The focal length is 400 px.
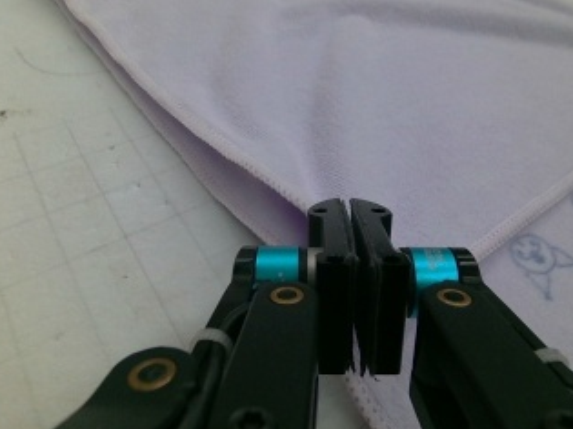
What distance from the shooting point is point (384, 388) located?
101 millimetres

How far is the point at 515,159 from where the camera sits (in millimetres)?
197

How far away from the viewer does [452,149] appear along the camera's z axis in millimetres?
196

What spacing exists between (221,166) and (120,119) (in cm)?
5.5

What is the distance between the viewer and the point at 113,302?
5.07 inches

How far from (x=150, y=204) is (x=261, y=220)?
0.044 metres

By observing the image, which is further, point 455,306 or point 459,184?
point 459,184

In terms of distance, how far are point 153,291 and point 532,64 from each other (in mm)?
278

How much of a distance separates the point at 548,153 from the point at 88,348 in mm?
227

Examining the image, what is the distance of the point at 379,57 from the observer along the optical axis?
23.6 centimetres

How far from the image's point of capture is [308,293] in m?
0.071

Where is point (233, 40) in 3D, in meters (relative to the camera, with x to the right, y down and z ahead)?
(-0.030, -0.099, 0.227)

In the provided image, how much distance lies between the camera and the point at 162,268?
0.139 metres

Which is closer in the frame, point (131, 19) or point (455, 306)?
point (455, 306)

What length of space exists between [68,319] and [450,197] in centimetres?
15.5

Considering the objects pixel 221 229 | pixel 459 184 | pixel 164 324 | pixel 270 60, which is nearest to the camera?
pixel 164 324

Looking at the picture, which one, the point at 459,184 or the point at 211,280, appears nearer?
the point at 211,280

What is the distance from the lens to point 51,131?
175 millimetres

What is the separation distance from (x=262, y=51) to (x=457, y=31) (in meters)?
0.144

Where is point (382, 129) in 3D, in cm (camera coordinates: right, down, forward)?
(4.9, -4.3, 19.7)

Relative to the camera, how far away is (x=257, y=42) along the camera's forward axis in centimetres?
22.8

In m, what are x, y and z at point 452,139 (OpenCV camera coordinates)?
(0.086, -0.039, 0.201)

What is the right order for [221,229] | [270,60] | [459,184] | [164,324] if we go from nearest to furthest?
[164,324]
[221,229]
[459,184]
[270,60]
